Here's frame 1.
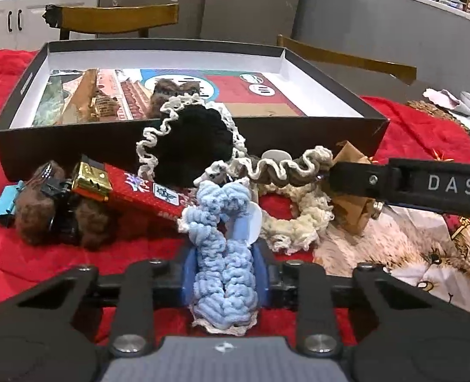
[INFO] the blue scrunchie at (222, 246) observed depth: 13.3 centimeters
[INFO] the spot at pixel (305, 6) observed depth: 141.4 centimeters
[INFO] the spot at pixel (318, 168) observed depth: 18.3 centimeters
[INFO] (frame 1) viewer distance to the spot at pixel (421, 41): 89.5 centimeters
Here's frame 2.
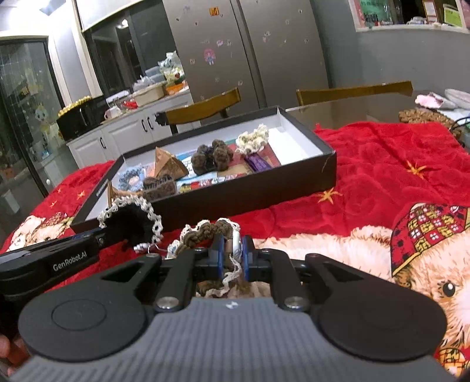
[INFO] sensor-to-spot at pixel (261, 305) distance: 5.6 centimeters
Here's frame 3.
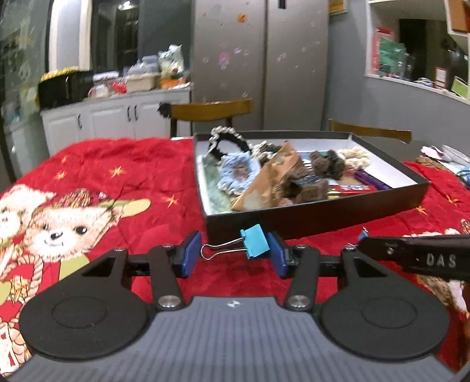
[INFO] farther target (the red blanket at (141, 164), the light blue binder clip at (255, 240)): The red blanket
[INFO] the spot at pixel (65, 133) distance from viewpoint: 142.1 centimeters
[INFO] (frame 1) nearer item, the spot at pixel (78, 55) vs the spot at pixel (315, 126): The spot at pixel (315, 126)
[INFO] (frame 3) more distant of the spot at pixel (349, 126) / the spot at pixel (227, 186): The spot at pixel (349, 126)
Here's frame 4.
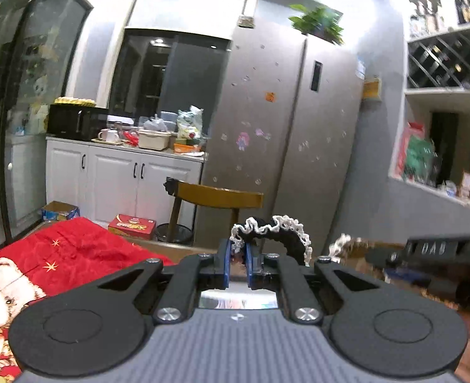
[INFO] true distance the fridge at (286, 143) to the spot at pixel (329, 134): 30.1 centimeters
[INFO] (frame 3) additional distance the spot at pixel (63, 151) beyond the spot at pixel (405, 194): 16.6 centimeters
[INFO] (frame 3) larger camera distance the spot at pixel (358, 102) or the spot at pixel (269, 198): The spot at pixel (358, 102)
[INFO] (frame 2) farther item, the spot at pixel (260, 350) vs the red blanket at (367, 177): The red blanket at (367, 177)
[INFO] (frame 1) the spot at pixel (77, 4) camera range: 130.1 centimeters
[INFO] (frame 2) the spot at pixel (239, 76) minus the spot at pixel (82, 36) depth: -26.9 centimeters
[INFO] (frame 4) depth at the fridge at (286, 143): 137.1 centimeters
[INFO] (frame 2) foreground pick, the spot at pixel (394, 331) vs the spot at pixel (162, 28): The spot at pixel (394, 331)
